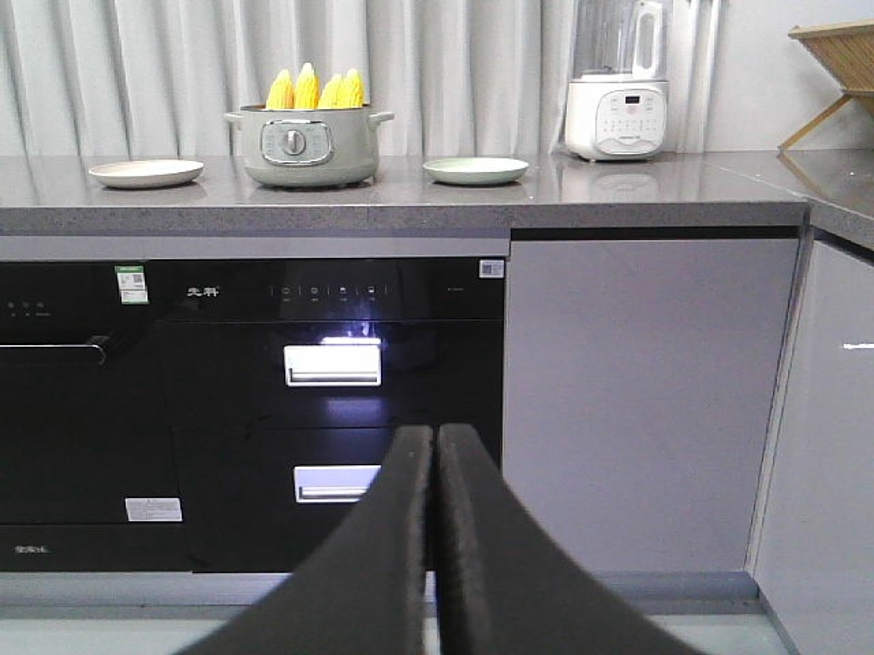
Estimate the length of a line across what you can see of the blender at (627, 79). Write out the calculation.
Real size ~ 19.2 cm
Opposite edges: (573, 78), (666, 81)
Apparent size = sqrt((666 - 573)**2 + (81 - 78)**2) = 93 px
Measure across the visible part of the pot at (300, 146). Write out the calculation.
Real size ~ 23.4 cm
Opposite edges: (242, 146), (377, 146)
Apparent size = 377 - 242 = 135 px
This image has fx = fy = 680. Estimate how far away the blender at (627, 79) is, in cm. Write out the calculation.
Distance = focal length * real size / apparent size = 680 * 19.2 / 93 = 140.4 cm
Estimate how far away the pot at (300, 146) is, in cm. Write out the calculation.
Distance = focal length * real size / apparent size = 680 * 23.4 / 135 = 117.9 cm
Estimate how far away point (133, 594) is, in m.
1.352
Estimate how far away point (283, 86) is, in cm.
126.9
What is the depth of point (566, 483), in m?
1.248
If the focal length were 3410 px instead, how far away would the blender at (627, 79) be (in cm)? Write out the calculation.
Distance = focal length * real size / apparent size = 3410 * 19.2 / 93 = 704.0 cm
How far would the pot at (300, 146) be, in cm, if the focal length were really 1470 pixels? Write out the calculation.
Distance = focal length * real size / apparent size = 1470 * 23.4 / 135 = 254.8 cm
